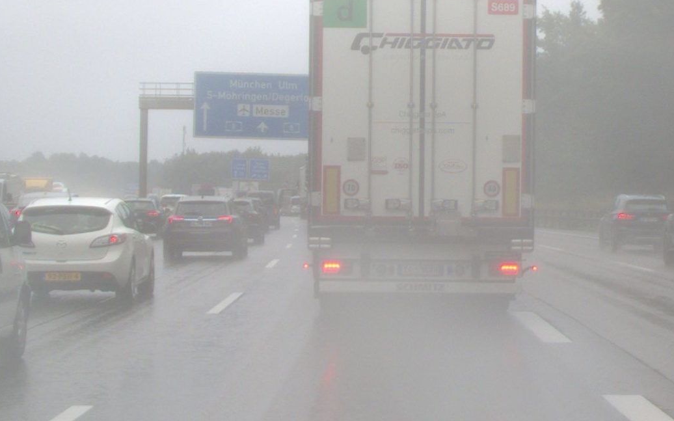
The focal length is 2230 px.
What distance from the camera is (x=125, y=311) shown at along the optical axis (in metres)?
29.7

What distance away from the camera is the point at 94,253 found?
29.8 metres

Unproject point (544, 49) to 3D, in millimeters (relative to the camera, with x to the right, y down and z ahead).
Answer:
(2362, -1819, 25259)

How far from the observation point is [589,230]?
82.5 feet

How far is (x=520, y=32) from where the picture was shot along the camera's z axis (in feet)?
82.8

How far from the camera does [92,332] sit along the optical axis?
29.7m

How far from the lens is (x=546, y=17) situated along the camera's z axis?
2515 centimetres

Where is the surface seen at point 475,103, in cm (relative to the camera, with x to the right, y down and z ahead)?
(157, -120, 2528)

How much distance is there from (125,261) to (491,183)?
6528mm

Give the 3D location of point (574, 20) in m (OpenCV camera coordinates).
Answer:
(2.69, -2.14, 25.19)

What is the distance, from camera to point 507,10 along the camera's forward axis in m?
25.2

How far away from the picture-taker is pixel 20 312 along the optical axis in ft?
54.2

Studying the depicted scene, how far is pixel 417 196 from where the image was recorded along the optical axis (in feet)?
83.0
